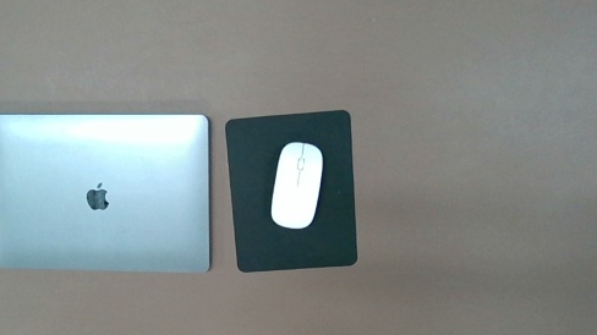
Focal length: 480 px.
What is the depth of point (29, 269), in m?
0.665
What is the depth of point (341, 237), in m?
0.643
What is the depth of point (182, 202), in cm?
63.3
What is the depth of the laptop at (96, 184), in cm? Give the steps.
Actual size: about 21.0 cm
Edge pixels: (96, 115), (96, 269)
Size in pixels = 269 - 115 = 154 px
Depth = focal length * actual size / size in pixels = 480 * 21.0 / 154 = 65.5 cm
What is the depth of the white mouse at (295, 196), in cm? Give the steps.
Actual size: about 11.3 cm
Edge pixels: (291, 228), (303, 142)
Size in pixels = sqrt((303 - 291)^2 + (228 - 142)^2) = 87 px
Depth = focal length * actual size / size in pixels = 480 * 11.3 / 87 = 62.3 cm
